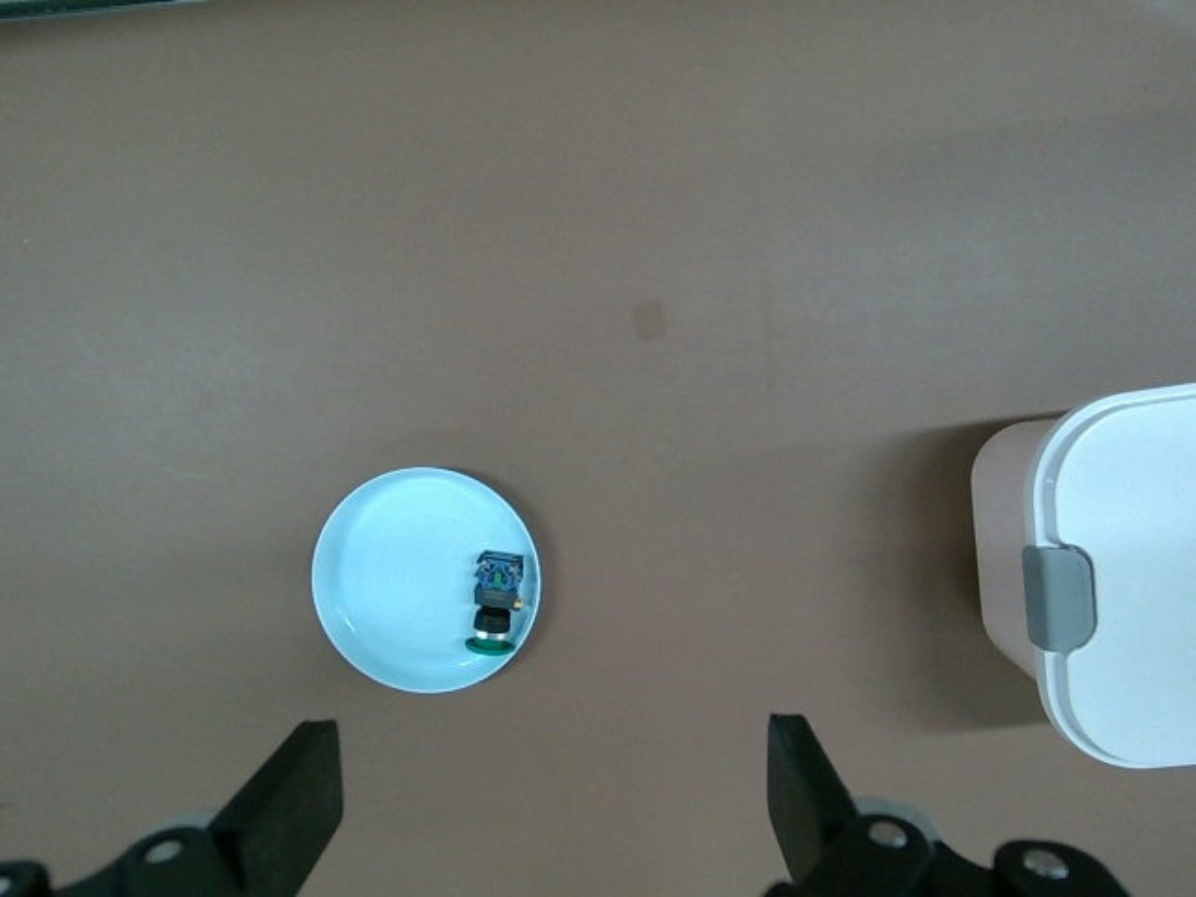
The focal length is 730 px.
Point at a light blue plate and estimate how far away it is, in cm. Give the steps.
Location: (400, 546)
Endpoints: (313, 580), (539, 580)
Size in pixels = 539 - 313 = 226 px
Actual size ≈ 18.3 cm
Depth = focal length · actual size / size in pixels = 730 · 18.3 / 226 = 59.1 cm
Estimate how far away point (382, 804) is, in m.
0.612
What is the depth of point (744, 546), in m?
0.591
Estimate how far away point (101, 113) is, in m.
0.572
